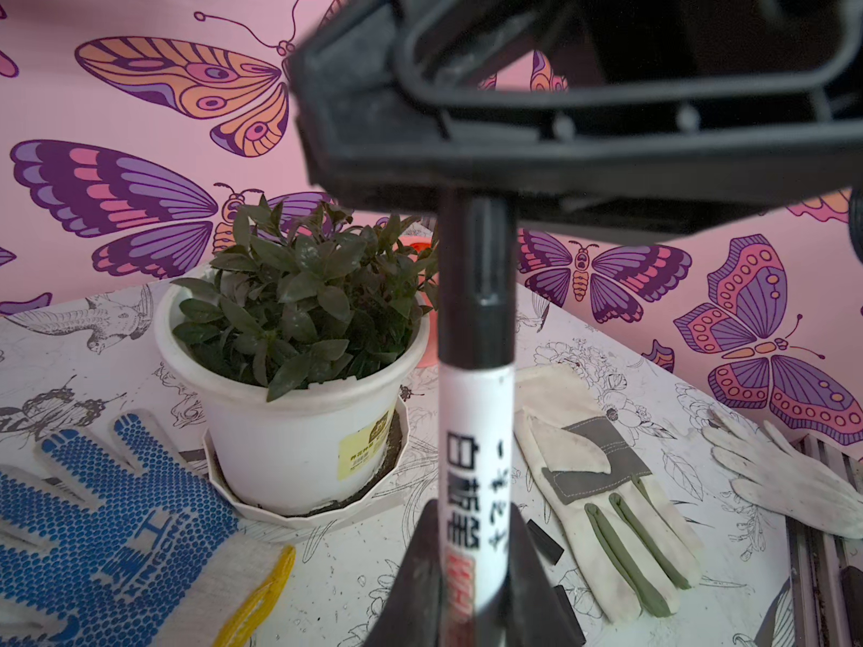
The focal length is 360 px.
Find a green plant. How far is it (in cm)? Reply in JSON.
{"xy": [304, 313], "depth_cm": 19.3}
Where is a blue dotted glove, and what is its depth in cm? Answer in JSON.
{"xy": [92, 567], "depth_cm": 22.4}
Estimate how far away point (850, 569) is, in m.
0.353
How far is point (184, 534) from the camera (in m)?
0.238
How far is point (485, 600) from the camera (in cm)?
6.6
